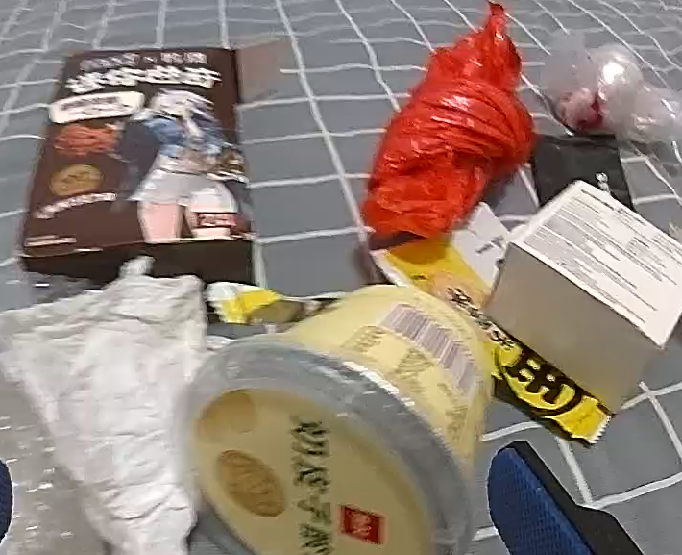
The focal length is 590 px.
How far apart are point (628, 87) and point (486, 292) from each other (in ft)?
0.56

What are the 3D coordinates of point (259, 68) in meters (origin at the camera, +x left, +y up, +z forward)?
(0.044, 0.122, 0.327)

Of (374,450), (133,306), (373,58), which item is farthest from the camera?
(373,58)

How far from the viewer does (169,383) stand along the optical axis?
0.19 m

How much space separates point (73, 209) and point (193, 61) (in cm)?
12.0

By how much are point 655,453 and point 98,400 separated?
200mm

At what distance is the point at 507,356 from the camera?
22.3 centimetres

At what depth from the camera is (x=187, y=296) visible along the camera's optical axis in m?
0.21

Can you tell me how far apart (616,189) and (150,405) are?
26.6 cm

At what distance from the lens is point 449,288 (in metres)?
0.24

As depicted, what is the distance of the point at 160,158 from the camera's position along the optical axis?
0.23m

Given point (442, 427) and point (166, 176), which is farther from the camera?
point (166, 176)

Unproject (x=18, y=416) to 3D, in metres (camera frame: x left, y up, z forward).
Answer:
(0.092, -0.041, 0.149)

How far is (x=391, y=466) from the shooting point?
124mm

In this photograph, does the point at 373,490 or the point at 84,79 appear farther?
the point at 84,79

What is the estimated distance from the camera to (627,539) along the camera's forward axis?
0.08 meters

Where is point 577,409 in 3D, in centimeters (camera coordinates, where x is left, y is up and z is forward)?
(-9.1, -4.8, 20.7)

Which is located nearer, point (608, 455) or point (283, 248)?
point (608, 455)

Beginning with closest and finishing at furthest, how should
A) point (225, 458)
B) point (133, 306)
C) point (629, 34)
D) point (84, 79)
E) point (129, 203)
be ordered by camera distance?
point (225, 458) → point (133, 306) → point (129, 203) → point (84, 79) → point (629, 34)

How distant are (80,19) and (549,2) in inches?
17.18

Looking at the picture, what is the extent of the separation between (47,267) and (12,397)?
0.06m

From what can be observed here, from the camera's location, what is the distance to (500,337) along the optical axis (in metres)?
0.23

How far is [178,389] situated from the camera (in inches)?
7.37
